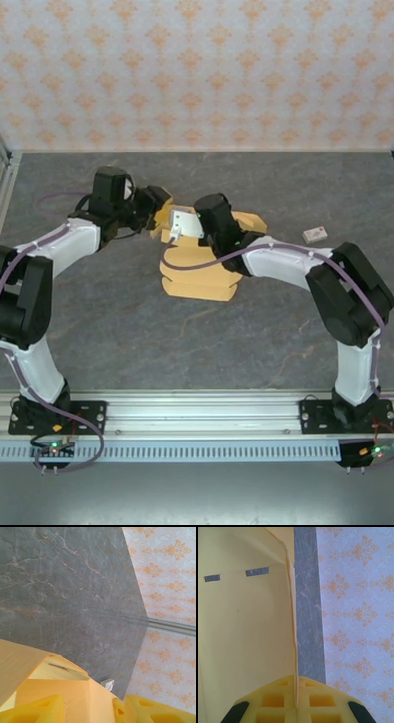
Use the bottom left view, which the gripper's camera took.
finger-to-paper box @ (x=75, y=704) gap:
2.0 cm
